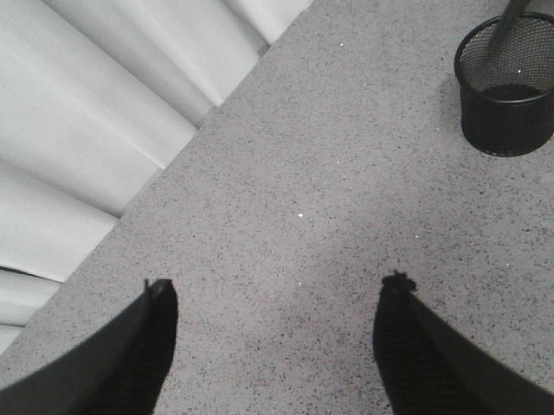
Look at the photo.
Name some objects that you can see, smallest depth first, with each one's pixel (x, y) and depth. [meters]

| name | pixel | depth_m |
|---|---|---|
| black mesh cup | [507, 88] | 0.408 |
| white curtain | [99, 98] | 0.438 |

